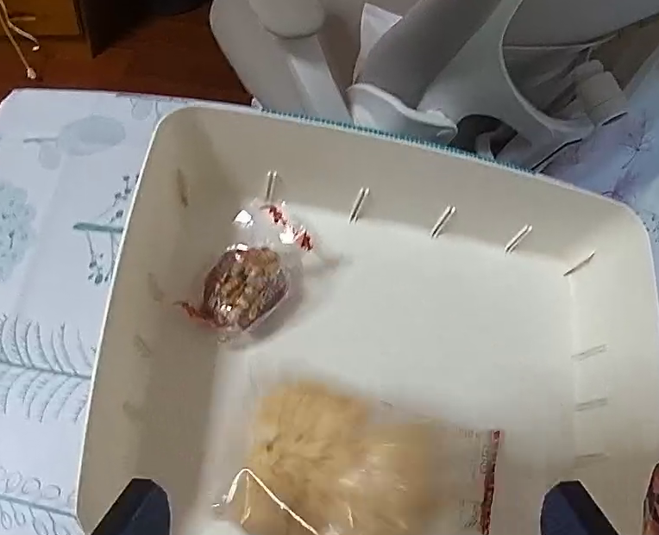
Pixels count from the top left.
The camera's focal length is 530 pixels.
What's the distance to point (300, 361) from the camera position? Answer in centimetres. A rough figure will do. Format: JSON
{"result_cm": 33}
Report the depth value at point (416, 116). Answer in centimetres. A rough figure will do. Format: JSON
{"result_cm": 50}
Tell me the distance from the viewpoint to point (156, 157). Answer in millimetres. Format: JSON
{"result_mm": 275}
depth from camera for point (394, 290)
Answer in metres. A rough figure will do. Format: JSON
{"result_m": 0.36}
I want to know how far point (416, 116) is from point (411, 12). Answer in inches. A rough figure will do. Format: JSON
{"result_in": 5}
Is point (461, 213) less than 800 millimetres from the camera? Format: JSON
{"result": true}
